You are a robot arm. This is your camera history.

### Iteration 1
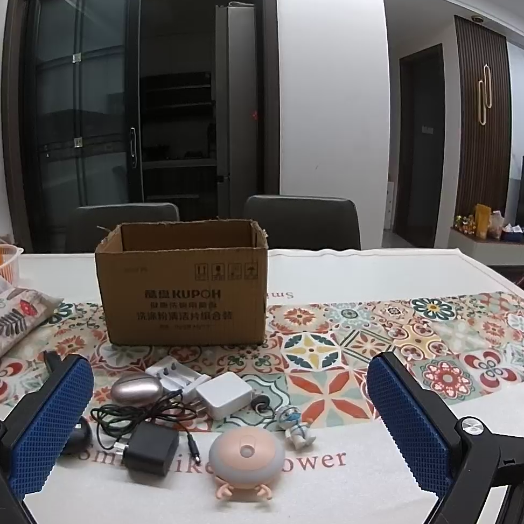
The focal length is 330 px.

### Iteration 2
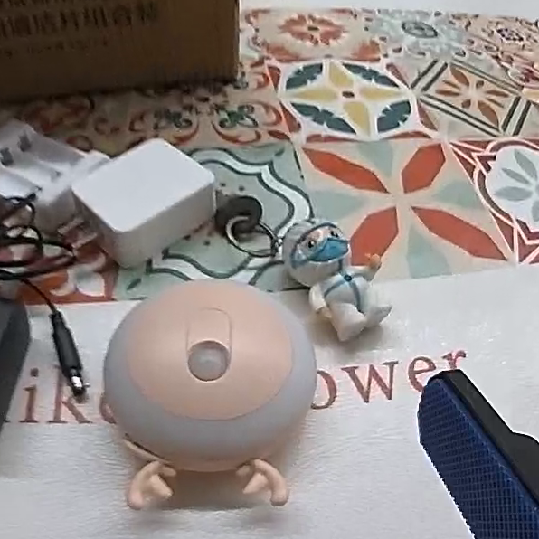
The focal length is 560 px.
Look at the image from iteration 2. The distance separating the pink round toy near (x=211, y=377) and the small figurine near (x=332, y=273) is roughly 71 mm.
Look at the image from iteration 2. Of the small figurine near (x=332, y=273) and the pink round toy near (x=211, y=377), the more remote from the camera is the small figurine.
